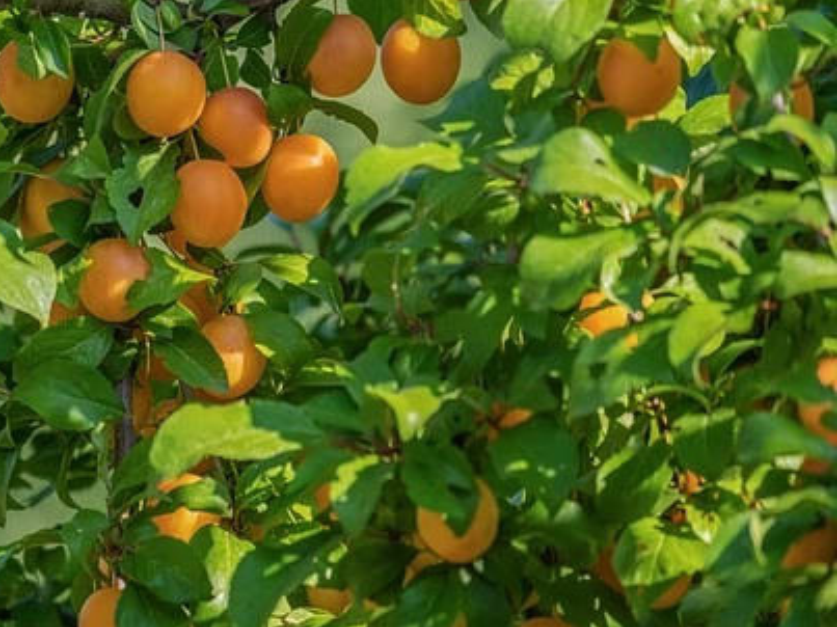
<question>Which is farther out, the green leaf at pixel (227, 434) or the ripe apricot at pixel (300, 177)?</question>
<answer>The ripe apricot</answer>
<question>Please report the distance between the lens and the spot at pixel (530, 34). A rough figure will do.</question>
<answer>About 0.83 m</answer>
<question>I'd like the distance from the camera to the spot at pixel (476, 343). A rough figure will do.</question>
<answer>About 0.87 m</answer>
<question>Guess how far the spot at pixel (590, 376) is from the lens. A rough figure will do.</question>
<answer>About 0.81 m</answer>
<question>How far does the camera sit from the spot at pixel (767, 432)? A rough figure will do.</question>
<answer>About 0.77 m</answer>
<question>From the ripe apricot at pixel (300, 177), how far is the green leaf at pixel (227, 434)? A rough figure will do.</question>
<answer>About 0.22 m</answer>
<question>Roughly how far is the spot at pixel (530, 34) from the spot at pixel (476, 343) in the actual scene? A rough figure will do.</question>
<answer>About 0.10 m</answer>
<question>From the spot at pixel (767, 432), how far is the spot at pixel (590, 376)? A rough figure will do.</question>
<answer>About 0.06 m</answer>
